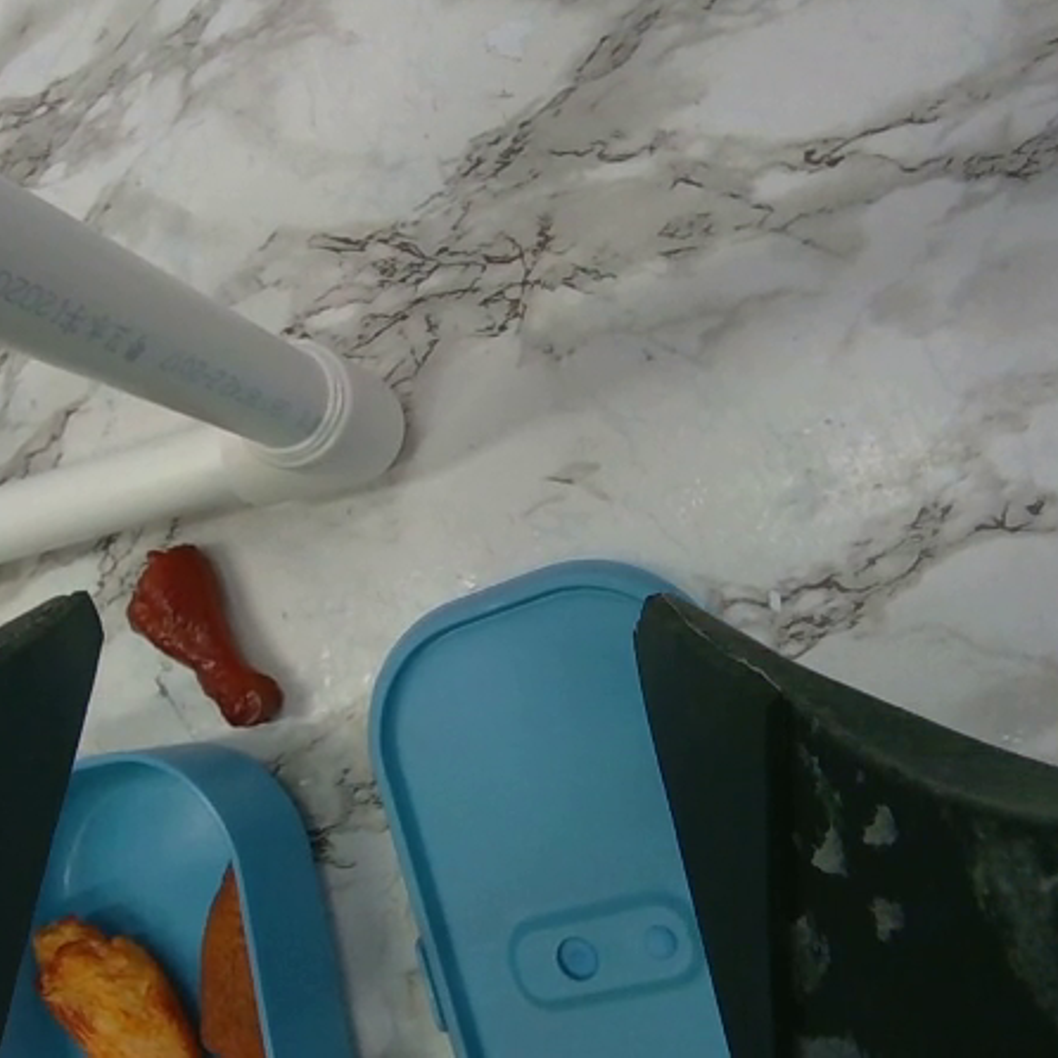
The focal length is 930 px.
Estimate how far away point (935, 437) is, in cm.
21.9
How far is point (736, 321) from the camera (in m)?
0.24
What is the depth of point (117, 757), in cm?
25.0
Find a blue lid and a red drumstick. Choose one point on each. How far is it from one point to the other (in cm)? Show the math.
Blue lid: pixel (582, 845), depth ~ 23.4 cm
Red drumstick: pixel (202, 634), depth ~ 27.6 cm
Difference in the image plane ~ 11.5 cm
Depth difference = 27.6 - 23.4 = 4.2 cm
Straight-line distance = sqrt(difference in the image plane**2 + depth difference**2) = sqrt(11.5**2 + 4.2**2) = 12.2 cm
